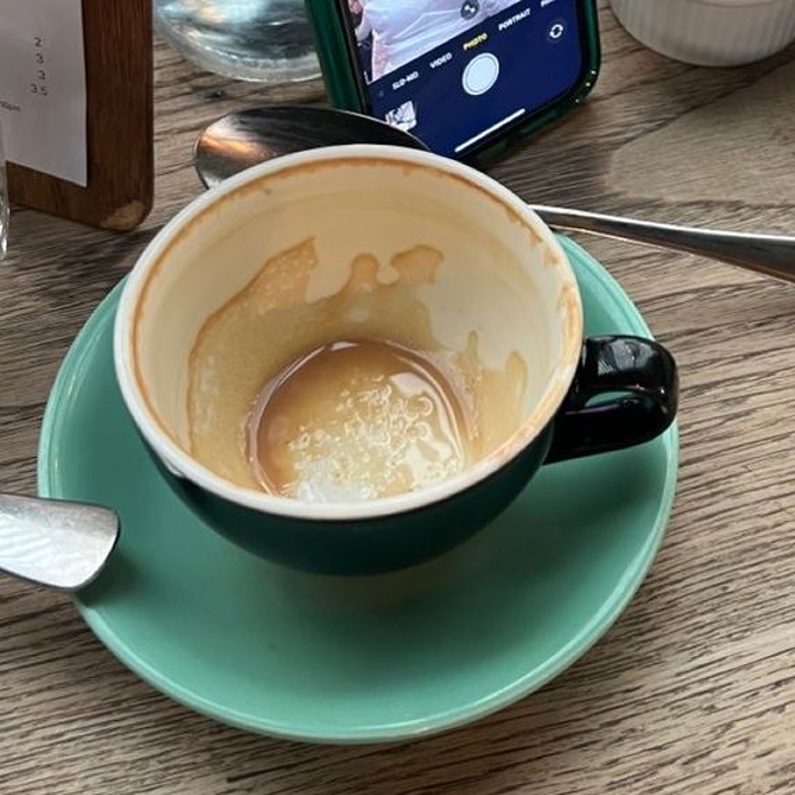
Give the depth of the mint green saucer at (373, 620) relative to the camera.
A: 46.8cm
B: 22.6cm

A: 46.8cm

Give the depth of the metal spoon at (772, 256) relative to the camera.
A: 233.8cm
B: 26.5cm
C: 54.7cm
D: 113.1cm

C: 54.7cm

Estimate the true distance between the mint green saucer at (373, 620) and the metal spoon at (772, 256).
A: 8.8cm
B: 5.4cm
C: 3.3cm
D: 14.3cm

D: 14.3cm

